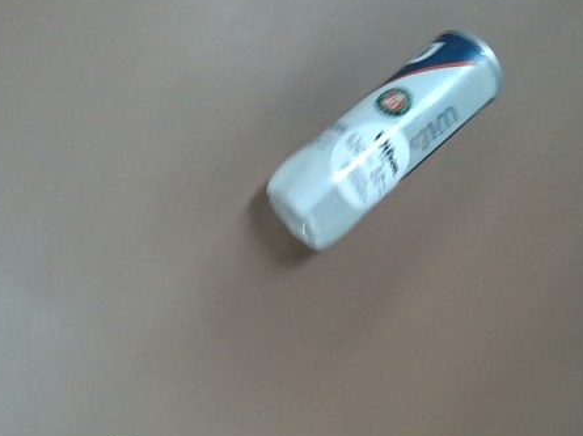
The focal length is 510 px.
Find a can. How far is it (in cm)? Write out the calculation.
Location: (330, 183)
Edges: (285, 224), (484, 43)
Apparent span = √((484 - 285)² + (224 - 43)²) = 269 px
True span ≈ 22.5 cm
Depth = focal length × true span / apparent span = 510 × 22.5 / 269 = 42.7 cm
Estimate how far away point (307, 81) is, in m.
0.444
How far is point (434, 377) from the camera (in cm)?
53.3
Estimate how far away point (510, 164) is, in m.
0.529
